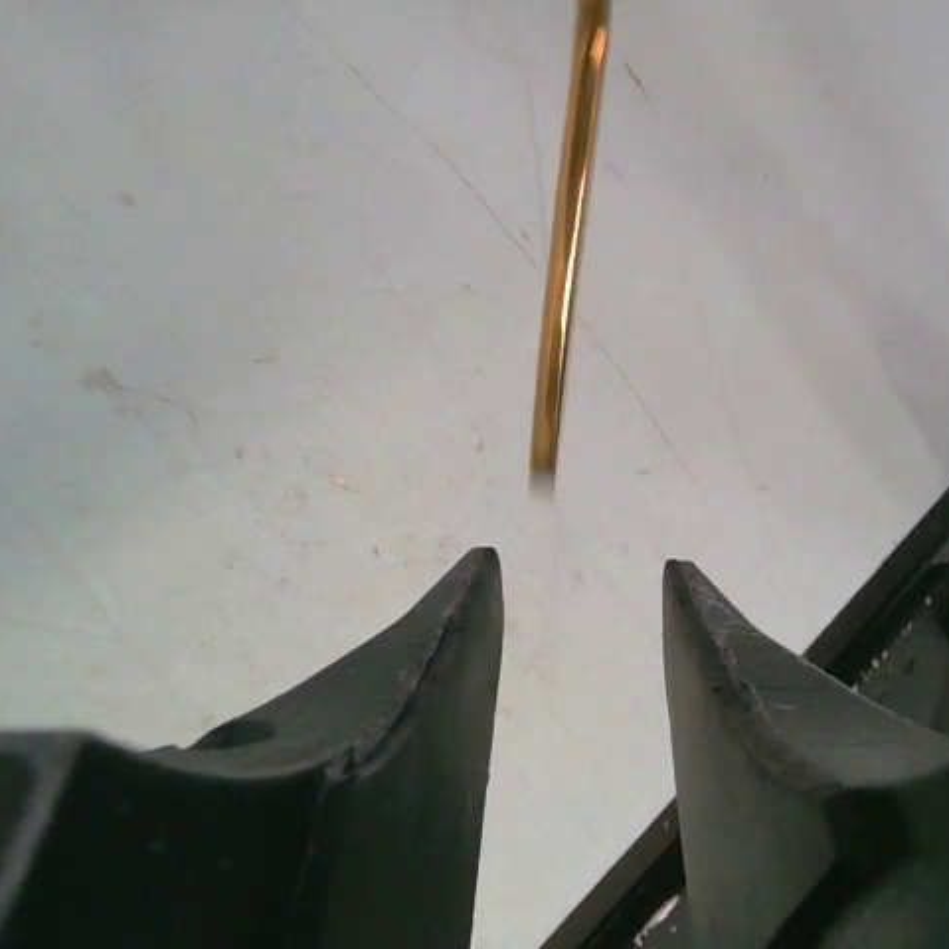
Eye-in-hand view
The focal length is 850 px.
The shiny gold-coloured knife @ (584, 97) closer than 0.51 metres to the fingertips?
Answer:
Yes.
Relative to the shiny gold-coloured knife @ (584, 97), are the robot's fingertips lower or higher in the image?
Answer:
Lower.
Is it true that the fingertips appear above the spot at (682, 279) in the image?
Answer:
No.
